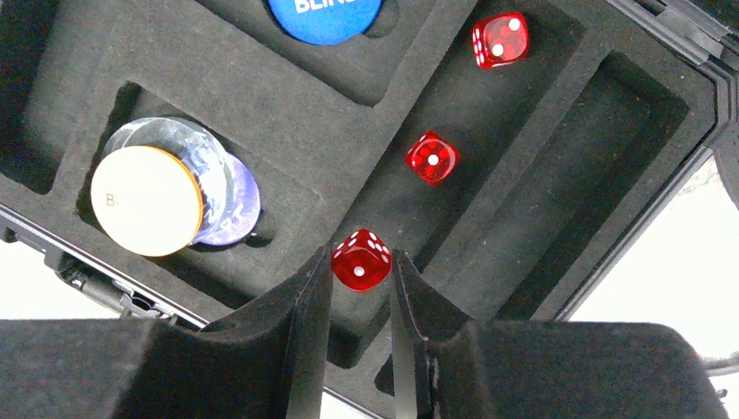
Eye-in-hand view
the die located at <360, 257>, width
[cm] about 2.2 cm
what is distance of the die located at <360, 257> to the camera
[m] about 0.139 m
